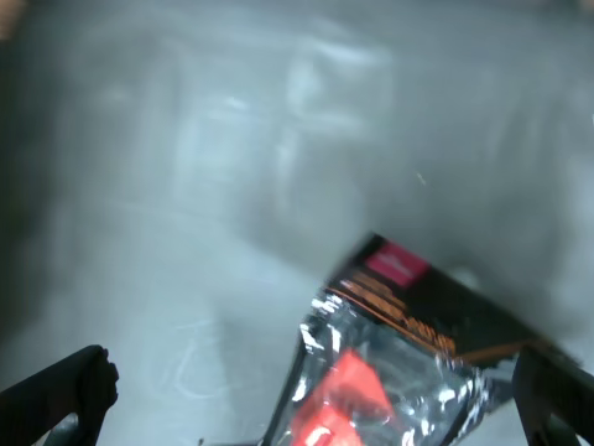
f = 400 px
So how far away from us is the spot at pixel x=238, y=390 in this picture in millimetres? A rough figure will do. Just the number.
153

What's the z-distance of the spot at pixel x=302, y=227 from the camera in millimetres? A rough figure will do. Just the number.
142

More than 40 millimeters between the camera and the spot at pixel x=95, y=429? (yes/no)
yes

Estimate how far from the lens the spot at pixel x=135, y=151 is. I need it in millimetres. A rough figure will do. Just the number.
147

